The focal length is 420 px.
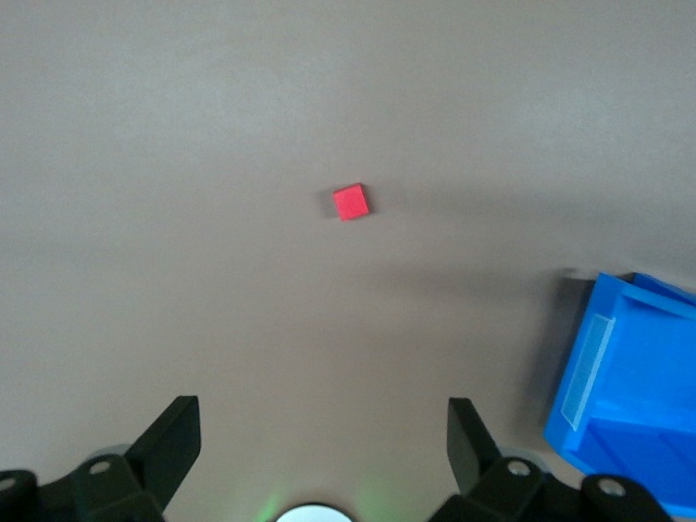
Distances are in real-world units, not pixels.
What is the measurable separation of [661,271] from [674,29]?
280 mm

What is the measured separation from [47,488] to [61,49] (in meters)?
0.56

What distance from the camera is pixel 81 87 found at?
497 millimetres

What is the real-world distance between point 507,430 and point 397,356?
7.92 inches

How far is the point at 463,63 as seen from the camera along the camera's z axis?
0.48 metres

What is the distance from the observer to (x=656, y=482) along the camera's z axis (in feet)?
1.67

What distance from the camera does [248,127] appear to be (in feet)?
1.65

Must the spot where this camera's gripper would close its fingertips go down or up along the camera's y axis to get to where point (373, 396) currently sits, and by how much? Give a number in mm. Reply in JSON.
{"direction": "down", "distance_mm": 124}

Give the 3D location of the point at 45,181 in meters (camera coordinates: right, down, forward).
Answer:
(-0.388, -0.107, 0.530)

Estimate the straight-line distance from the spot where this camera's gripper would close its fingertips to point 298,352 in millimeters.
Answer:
428

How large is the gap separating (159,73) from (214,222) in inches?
7.23

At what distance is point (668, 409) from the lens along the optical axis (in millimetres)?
595

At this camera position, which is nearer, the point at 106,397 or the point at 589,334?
the point at 589,334

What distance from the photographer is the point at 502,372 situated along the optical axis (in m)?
0.58

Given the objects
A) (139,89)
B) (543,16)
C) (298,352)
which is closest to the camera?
(543,16)

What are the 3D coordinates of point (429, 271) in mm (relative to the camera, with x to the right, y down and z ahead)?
(100, 7, 546)

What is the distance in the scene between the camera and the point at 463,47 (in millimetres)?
472

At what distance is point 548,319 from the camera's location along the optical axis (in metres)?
0.56

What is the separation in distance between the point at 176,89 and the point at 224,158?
9.4cm

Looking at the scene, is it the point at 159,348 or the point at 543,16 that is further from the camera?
the point at 159,348

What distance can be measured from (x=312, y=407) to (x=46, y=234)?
16.83 inches

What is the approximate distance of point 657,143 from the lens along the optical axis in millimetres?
494

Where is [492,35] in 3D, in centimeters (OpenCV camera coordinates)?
(15.8, -25.8, 46.8)

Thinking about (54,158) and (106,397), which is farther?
(106,397)

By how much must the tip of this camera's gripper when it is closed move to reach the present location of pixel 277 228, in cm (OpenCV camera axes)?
(-8.3, -10.9, 37.2)

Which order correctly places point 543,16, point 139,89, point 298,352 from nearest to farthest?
1. point 543,16
2. point 139,89
3. point 298,352

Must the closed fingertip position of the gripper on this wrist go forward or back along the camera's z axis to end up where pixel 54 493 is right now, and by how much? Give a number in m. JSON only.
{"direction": "back", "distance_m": 0.063}
